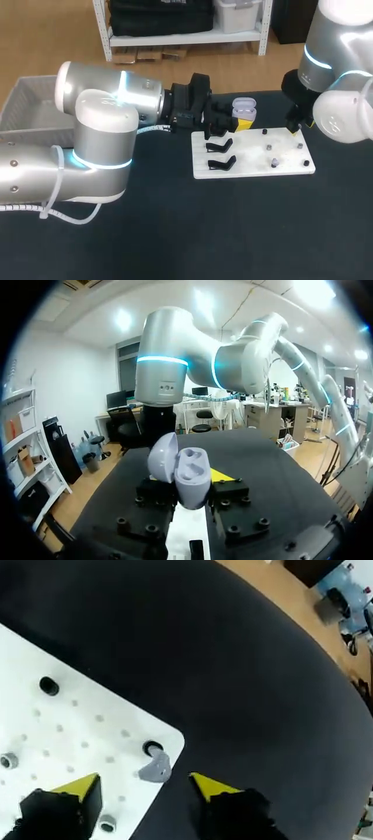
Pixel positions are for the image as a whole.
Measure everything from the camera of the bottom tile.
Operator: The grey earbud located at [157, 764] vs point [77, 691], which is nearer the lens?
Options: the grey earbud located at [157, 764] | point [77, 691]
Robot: the grey earbud located at [157, 764]
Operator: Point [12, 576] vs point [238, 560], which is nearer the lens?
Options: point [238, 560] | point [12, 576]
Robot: point [12, 576]
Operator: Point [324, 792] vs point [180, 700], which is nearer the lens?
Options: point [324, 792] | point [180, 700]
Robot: point [180, 700]
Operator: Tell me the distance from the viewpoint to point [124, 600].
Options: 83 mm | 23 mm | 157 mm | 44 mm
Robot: 157 mm
